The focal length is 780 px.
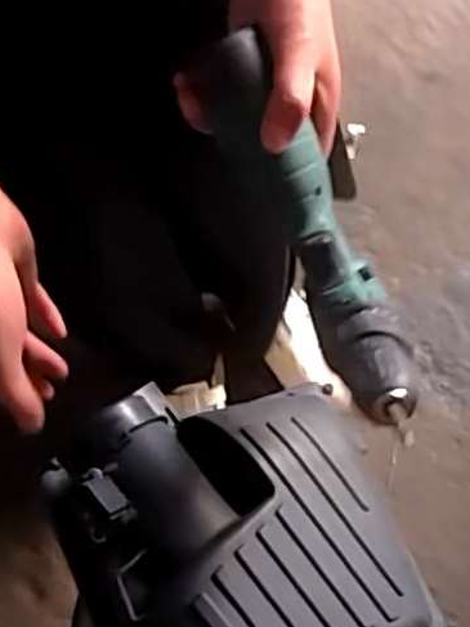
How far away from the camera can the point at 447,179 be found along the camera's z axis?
1269mm

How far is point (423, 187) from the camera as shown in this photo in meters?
1.295

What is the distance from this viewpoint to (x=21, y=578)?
1083 millimetres

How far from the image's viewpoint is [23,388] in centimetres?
46.7

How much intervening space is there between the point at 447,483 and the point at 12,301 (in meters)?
0.795

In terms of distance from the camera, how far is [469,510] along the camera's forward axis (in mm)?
1046

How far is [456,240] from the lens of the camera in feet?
3.969

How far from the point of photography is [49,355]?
1.777ft

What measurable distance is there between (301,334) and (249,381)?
13.8 centimetres

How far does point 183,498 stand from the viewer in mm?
523

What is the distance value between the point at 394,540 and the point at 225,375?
584mm

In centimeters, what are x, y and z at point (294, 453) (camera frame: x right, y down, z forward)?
(4.4, 10.4, 56.3)

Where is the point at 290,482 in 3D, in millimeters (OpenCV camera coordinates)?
(40, 122, 548)

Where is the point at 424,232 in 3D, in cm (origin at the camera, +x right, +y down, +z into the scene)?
(30.2, -12.4, 124.7)

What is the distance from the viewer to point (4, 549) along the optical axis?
43.40 inches
